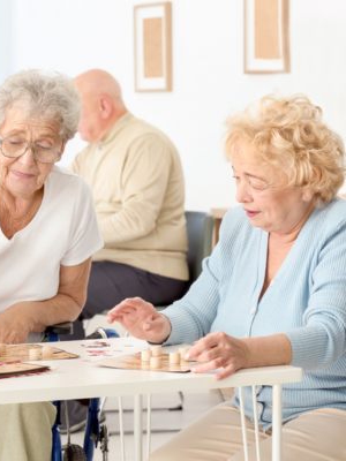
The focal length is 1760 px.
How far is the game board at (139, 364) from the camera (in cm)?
309.0
